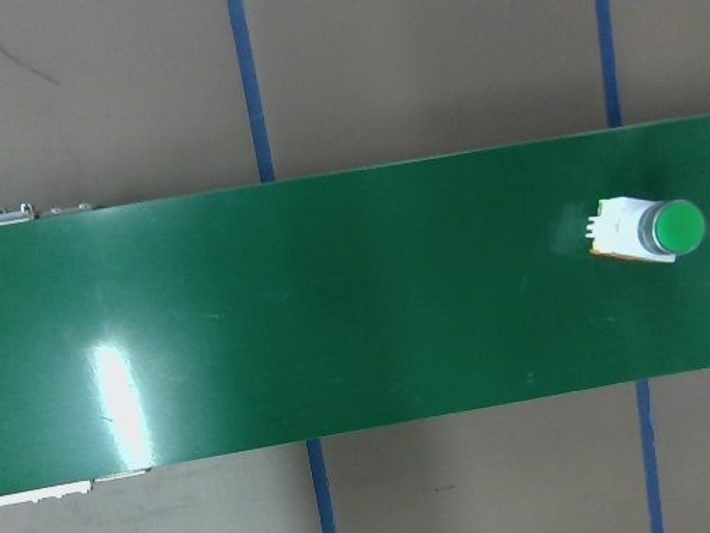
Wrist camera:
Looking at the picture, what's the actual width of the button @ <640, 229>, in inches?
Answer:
1.3 in
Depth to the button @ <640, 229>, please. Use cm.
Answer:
35.3 cm
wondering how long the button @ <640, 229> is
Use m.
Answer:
0.062 m
